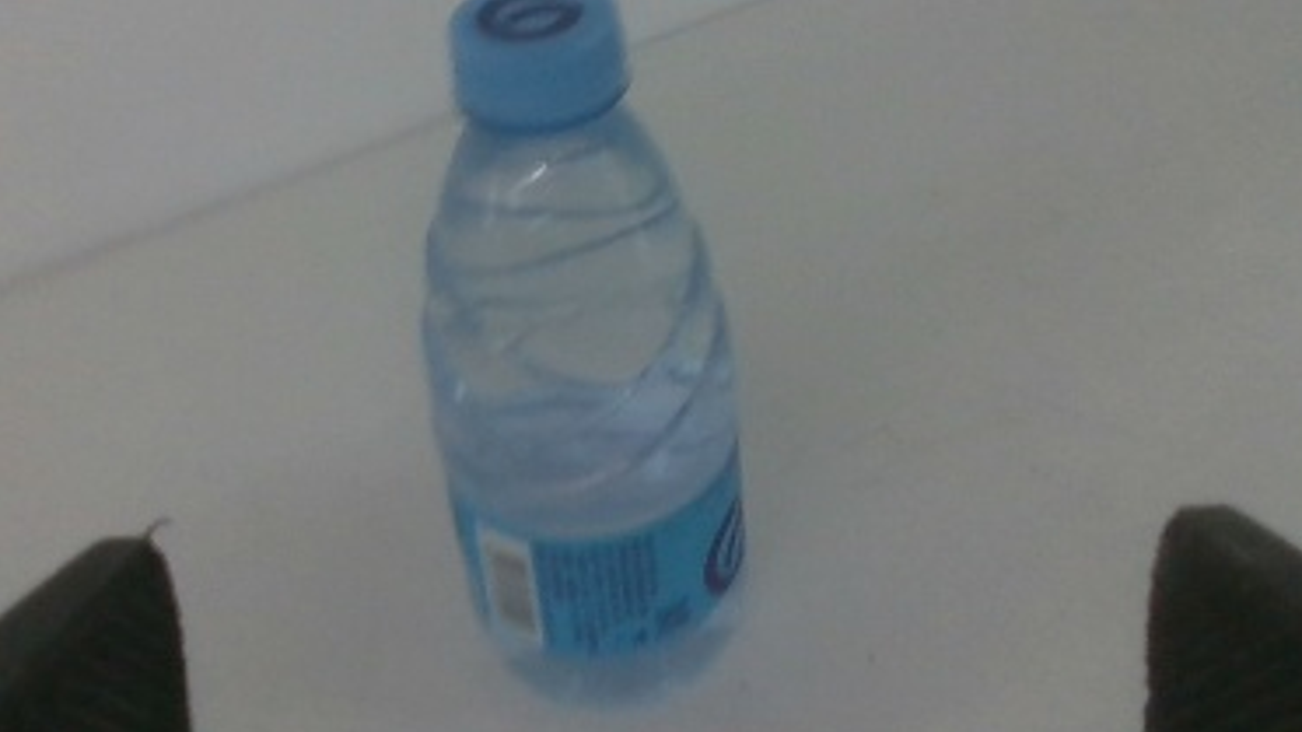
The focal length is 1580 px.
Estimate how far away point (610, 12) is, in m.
0.278
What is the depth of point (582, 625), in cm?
33.9
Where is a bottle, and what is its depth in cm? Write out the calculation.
Location: (579, 327)
Endpoints: (429, 359), (724, 321)
Span in the image = sqrt((724 - 429)^2 + (359 - 321)^2) = 297 px
Physical span ≈ 6.1 cm
Depth = focal length * physical span / span in the image = 1580 * 6.1 / 297 = 32.5 cm
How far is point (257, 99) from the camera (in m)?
0.524
